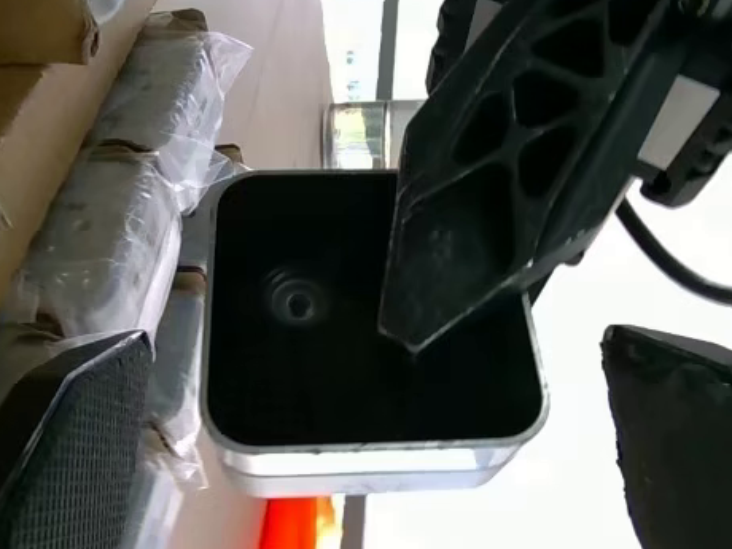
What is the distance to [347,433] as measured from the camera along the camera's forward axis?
9.3 centimetres

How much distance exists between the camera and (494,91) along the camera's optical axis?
0.091m

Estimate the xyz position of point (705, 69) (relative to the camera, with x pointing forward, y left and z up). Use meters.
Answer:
(0.103, -0.052, 0.032)

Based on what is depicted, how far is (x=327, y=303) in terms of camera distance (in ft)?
0.326

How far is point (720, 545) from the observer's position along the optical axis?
7.0 cm

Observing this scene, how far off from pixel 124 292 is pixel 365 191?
0.199 ft

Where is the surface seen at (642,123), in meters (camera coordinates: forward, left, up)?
(0.090, -0.038, 0.021)

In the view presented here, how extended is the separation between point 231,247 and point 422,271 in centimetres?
3.3

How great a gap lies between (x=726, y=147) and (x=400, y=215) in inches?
2.23

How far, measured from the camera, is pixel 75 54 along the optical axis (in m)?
0.123

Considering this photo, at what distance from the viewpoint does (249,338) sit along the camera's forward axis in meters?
0.096

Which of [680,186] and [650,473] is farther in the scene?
[680,186]

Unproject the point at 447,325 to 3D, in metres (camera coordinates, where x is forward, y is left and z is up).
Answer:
(0.093, -0.012, -0.008)

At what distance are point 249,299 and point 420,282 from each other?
0.027m

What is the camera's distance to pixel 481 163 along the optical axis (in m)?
0.090

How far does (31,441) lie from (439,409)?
5.8 cm

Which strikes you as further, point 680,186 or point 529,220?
point 680,186

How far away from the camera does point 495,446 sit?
9.4cm

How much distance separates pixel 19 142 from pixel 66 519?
0.263 feet

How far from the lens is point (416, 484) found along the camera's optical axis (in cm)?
10.2
